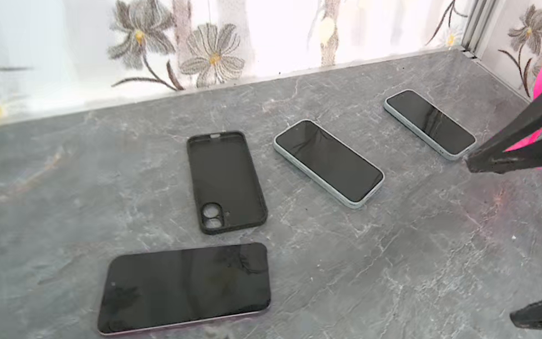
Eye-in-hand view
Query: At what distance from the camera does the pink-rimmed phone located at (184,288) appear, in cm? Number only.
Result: 38
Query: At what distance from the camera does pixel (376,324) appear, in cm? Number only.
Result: 36
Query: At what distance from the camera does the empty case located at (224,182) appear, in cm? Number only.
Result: 47
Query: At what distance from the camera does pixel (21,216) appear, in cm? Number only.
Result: 44
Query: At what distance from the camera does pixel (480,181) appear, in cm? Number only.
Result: 49
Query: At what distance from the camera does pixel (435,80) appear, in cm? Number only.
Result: 66
